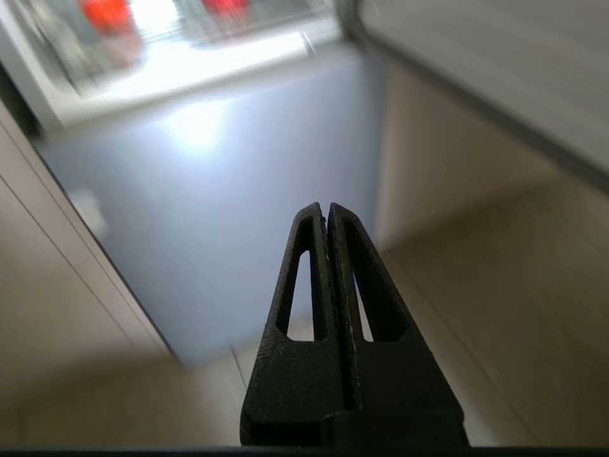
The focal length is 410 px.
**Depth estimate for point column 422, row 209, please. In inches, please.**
50.4in

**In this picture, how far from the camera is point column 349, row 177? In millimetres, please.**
928mm

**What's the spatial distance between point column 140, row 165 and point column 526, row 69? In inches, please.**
22.9in

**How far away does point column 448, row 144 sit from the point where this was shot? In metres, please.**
1.124m

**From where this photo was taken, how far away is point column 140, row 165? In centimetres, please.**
69.4cm

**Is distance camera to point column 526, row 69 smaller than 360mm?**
No

